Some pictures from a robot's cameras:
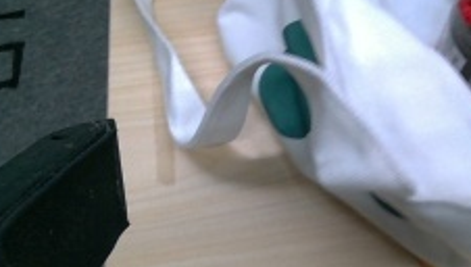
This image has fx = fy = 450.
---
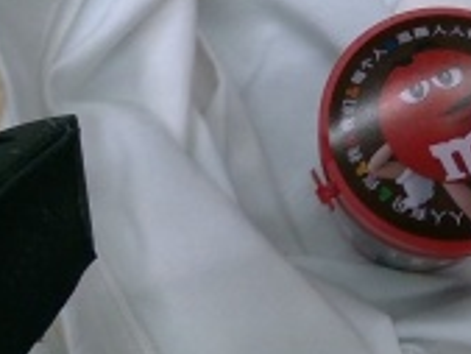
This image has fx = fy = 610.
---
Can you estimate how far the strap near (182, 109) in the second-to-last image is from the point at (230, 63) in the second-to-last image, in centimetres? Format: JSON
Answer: {"value_cm": 4}
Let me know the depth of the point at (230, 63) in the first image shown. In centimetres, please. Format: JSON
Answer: {"value_cm": 27}
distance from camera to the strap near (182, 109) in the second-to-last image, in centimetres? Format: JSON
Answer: {"value_cm": 25}
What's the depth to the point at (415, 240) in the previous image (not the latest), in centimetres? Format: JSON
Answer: {"value_cm": 18}
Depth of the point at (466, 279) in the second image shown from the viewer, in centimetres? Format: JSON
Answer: {"value_cm": 19}
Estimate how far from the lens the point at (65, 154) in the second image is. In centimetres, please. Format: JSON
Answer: {"value_cm": 9}
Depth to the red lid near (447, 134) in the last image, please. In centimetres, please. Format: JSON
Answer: {"value_cm": 14}
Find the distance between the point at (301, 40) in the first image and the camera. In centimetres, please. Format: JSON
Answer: {"value_cm": 21}
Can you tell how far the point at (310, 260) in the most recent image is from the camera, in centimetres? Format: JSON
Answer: {"value_cm": 21}
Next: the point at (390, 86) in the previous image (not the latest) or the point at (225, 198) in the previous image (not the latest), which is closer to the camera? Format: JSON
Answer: {"value": "point at (390, 86) in the previous image (not the latest)"}
